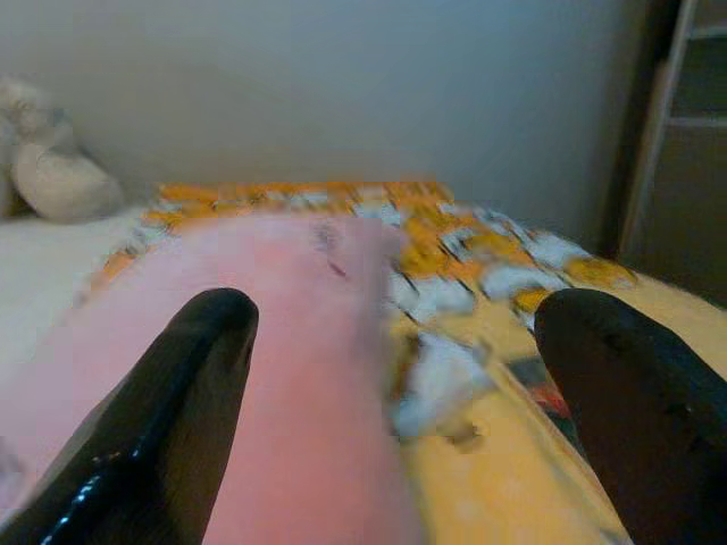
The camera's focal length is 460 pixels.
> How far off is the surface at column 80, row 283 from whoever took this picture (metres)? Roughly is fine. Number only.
0.71
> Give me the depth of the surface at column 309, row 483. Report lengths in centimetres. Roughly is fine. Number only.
17
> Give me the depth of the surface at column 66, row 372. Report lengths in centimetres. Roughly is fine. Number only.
22
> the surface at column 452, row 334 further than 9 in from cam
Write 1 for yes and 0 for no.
1
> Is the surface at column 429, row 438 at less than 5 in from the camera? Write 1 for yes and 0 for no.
0
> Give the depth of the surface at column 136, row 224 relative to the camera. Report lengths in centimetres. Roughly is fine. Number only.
99
